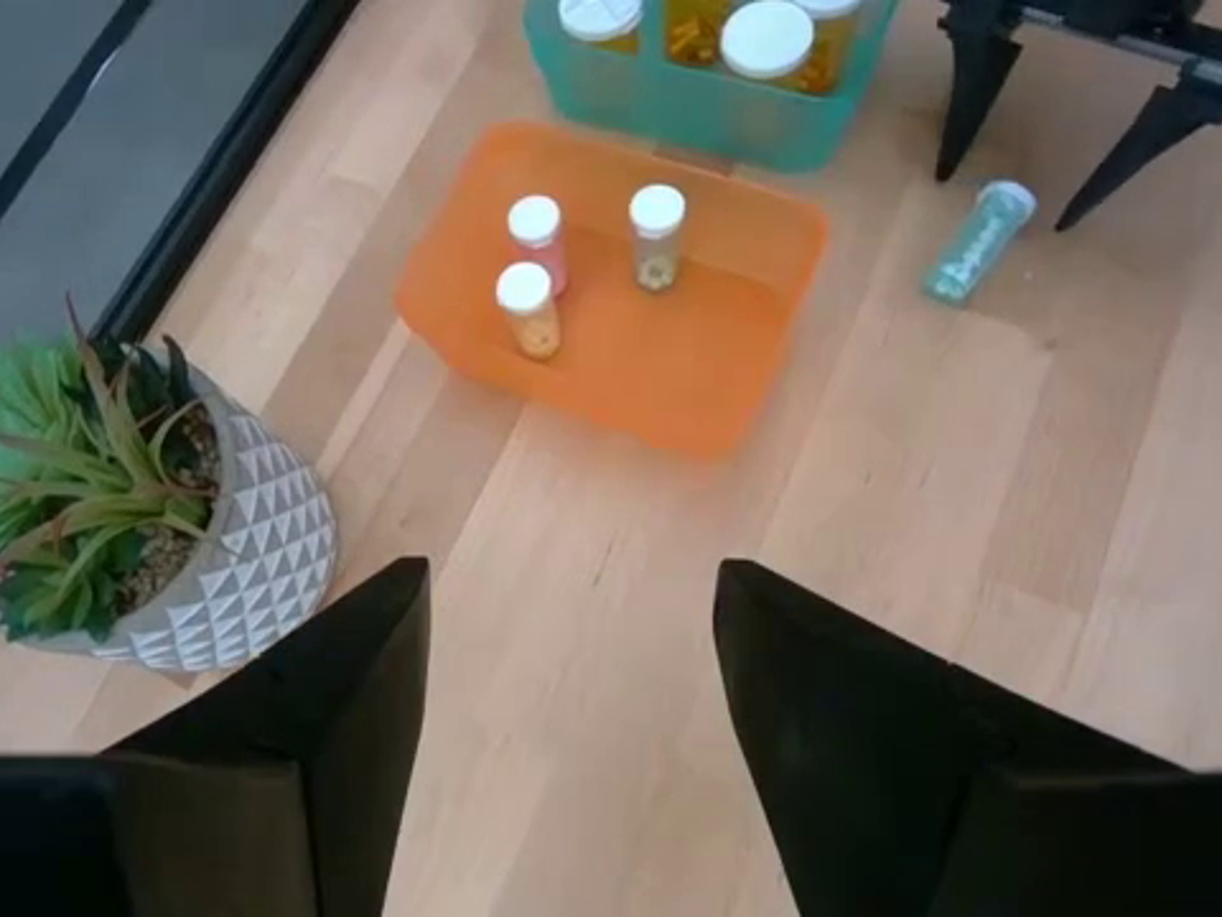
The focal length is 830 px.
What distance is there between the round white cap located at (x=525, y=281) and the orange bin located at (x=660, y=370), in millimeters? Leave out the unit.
93
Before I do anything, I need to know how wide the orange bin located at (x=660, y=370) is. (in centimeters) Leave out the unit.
13.4
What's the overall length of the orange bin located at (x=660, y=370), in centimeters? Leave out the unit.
19.5
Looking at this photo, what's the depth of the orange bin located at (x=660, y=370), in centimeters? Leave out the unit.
44.5
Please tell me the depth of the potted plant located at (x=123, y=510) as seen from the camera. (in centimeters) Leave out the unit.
30.4
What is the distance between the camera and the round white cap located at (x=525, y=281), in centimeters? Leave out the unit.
40.4
